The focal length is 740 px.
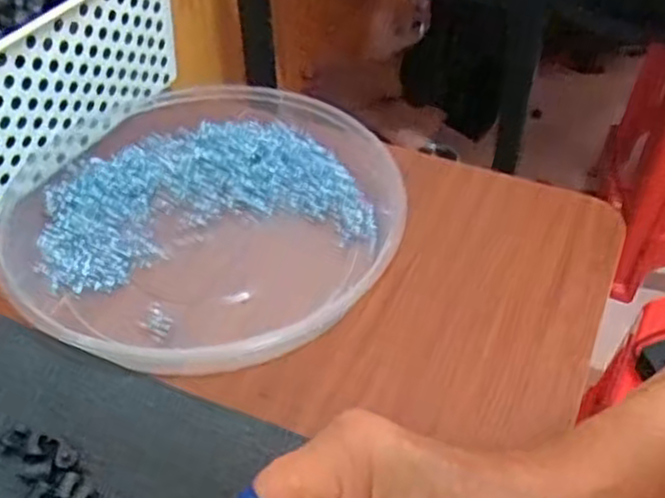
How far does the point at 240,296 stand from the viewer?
0.439 metres

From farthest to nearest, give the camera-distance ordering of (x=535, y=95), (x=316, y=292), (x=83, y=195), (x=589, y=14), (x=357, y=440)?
(x=535, y=95), (x=589, y=14), (x=83, y=195), (x=316, y=292), (x=357, y=440)

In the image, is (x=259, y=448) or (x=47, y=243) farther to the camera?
(x=47, y=243)

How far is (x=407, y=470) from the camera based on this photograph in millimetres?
224

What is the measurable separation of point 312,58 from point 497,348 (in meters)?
0.966

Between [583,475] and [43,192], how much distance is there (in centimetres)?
37.4

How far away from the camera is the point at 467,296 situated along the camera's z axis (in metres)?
0.435

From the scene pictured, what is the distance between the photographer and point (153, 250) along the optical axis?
45.6 centimetres

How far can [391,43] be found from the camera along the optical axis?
1.242 m

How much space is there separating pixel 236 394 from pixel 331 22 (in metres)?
0.934

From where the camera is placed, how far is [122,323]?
1.367 feet

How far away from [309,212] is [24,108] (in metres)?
0.184

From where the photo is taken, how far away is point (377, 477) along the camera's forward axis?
8.79 inches

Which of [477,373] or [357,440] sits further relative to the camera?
[477,373]

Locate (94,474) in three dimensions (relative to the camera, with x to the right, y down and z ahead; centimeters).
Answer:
(-10.7, 10.1, 33.6)

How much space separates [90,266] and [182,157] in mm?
106

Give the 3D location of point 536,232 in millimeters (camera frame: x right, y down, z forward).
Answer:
(130, -11, 474)

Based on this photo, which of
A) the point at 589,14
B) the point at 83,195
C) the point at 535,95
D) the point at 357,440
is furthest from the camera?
the point at 535,95

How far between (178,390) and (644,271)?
2.874 feet

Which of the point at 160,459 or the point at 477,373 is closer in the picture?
the point at 160,459

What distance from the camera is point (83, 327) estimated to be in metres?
0.413

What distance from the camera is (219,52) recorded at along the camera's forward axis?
102.6 centimetres

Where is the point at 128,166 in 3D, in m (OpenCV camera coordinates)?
(-0.135, -0.055, 0.497)
